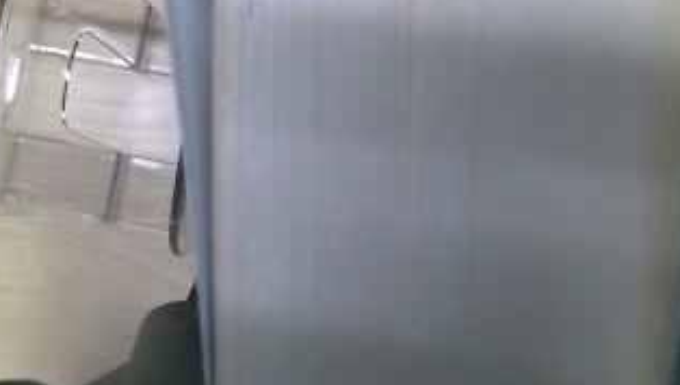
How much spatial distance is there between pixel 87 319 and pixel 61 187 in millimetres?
86

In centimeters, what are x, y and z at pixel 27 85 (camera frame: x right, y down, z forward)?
(-20.3, -7.0, 29.0)

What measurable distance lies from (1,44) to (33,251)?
0.138m

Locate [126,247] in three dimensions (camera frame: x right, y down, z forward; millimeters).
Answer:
(-136, 35, 286)

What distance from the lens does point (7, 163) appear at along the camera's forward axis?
28.6cm

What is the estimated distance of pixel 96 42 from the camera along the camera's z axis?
0.963 ft

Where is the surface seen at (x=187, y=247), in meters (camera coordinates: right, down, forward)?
(-0.096, 0.035, 0.286)

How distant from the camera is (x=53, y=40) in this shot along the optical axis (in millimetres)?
292

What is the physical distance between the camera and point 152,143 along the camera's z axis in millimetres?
291

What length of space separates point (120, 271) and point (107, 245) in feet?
0.061

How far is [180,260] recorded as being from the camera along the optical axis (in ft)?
0.940

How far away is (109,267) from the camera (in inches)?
11.20

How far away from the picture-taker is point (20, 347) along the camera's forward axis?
0.279 m

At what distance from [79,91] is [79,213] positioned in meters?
0.078

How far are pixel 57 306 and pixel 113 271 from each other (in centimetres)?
4.3

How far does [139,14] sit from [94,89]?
5.7 cm

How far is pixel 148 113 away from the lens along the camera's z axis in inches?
11.50

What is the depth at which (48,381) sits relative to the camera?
0.278 metres
